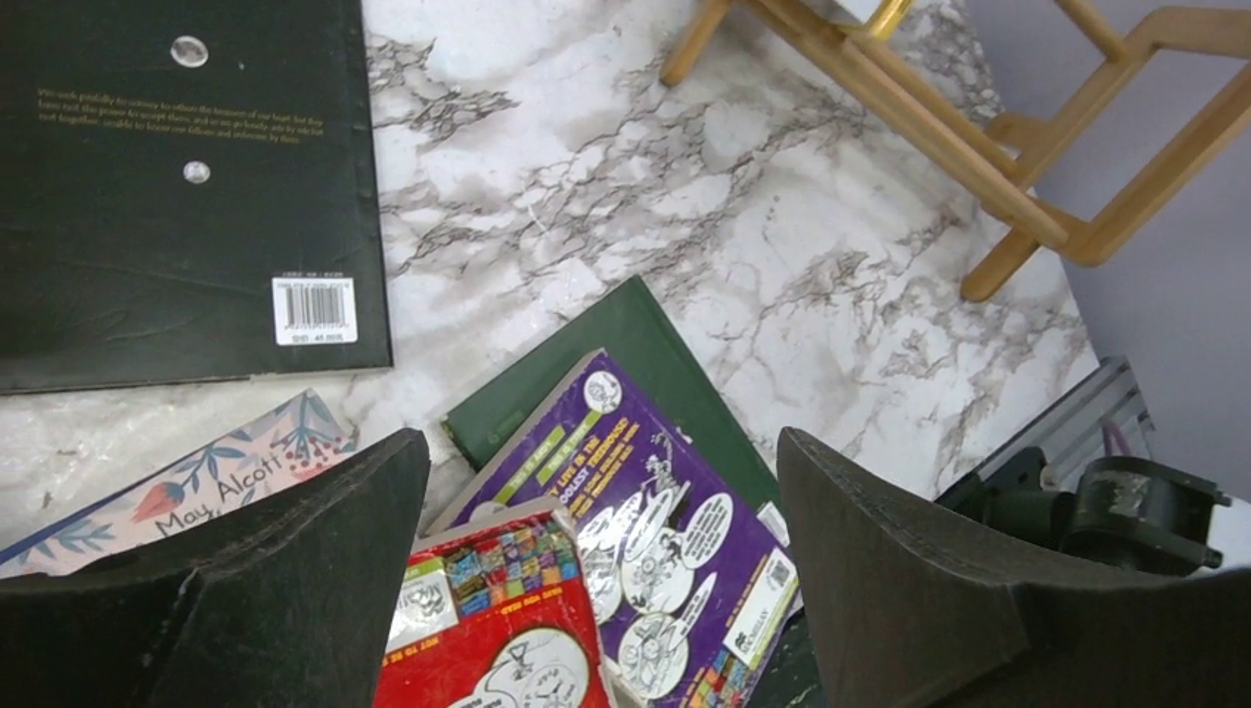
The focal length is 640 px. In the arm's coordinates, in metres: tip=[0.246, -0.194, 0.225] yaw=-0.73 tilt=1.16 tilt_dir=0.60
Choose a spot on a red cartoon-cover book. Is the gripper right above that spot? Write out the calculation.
Red cartoon-cover book: at (493, 645)
Where the gripper would land: (420, 481)
Error right in the image ≈ 0.019 m
Error up in the image ≈ -0.069 m
Image right, in the arm's axes = (cos(yaw), sin(yaw)) = (cos(-0.73), sin(-0.73)) = (0.745, -0.667)
Image up, in the arm's axes = (-sin(yaw), cos(yaw)) = (0.667, 0.745)
Move = error right × image right + error up × image up = 0.019 × (0.745, -0.667) + (-0.069) × (0.667, 0.745) = (-0.032, -0.064) m
New position = tip + move = (0.246, -0.194) + (-0.032, -0.064) = (0.214, -0.258) m
Distance to move = √((-0.032)² + (-0.064)²) = 0.072 m
Lined up (within 0.02 m)? 0.072 ≥ 0.02, so no
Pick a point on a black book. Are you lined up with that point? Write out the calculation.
Black book: at (193, 250)
Where the gripper would land: (420, 481)
Error right in the image ≈ -0.109 m
Error up in the image ≈ 0.098 m
Image right, in the arm's axes = (cos(yaw), sin(yaw)) = (cos(-0.73), sin(-0.73)) = (0.745, -0.667)
Image up, in the arm's axes = (-sin(yaw), cos(yaw)) = (0.667, 0.745)
Move = error right × image right + error up × image up = -0.109 × (0.745, -0.667) + 0.098 × (0.667, 0.745) = (-0.016, 0.146) m
New position = tip + move = (0.246, -0.194) + (-0.016, 0.146) = (0.230, -0.048) m
Distance to move = √((-0.016)² + 0.146²) = 0.147 m
Lined up (within 0.02 m)? 0.147 ≥ 0.02, so no
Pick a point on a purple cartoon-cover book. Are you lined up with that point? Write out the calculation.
Purple cartoon-cover book: at (688, 568)
Where the gripper would land: (420, 481)
Error right in the image ≈ 0.140 m
Error up in the image ≈ -0.047 m
Image right, in the arm's axes = (cos(yaw), sin(yaw)) = (cos(-0.73), sin(-0.73)) = (0.745, -0.667)
Image up, in the arm's axes = (-sin(yaw), cos(yaw)) = (0.667, 0.745)
Move = error right × image right + error up × image up = 0.140 × (0.745, -0.667) + (-0.047) × (0.667, 0.745) = (0.073, -0.128) m
New position = tip + move = (0.246, -0.194) + (0.073, -0.128) = (0.319, -0.322) m
Distance to move = √(0.073² + (-0.128)²) = 0.147 m
Lined up (within 0.02 m)? 0.147 ≥ 0.02, so no
